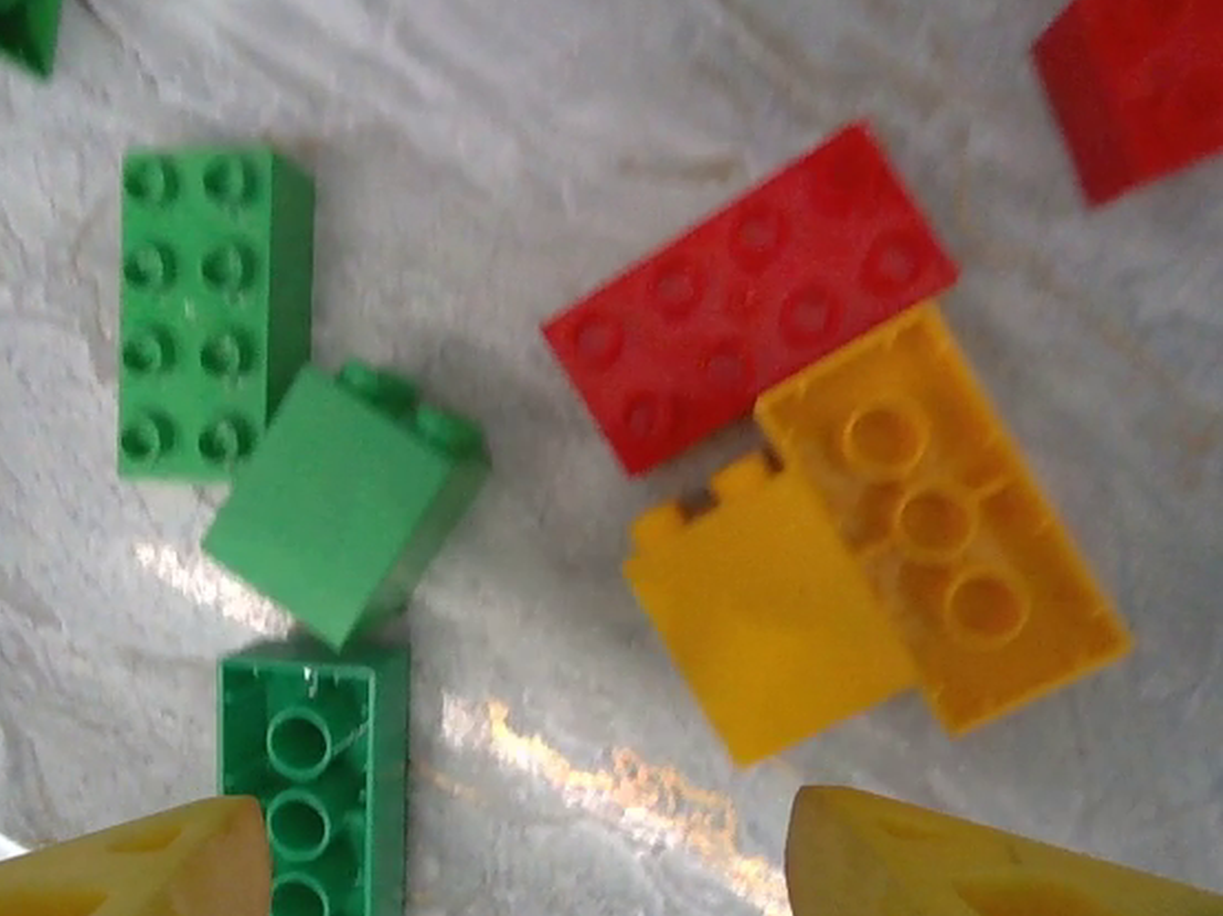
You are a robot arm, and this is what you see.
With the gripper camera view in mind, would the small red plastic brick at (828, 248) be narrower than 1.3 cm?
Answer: nope
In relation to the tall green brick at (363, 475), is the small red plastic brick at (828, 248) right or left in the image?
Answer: right
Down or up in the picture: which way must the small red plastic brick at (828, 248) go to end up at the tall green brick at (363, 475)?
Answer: down
